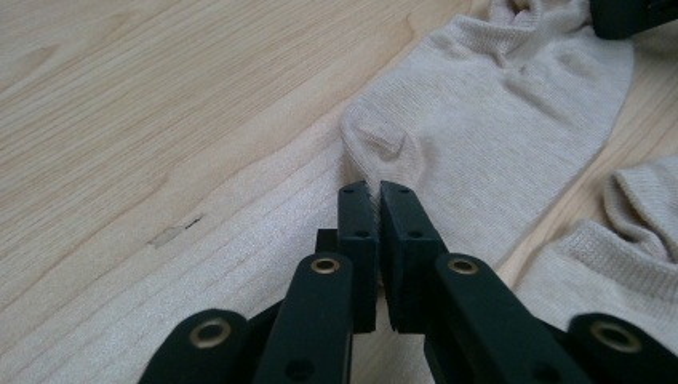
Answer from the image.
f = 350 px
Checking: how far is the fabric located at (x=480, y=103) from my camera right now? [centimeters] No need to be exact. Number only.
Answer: 13
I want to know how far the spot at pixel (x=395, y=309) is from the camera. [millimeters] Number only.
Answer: 77
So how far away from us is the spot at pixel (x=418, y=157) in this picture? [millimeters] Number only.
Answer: 112
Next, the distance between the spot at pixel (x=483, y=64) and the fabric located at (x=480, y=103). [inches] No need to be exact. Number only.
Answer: 1
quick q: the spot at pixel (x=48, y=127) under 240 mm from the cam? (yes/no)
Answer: Yes.
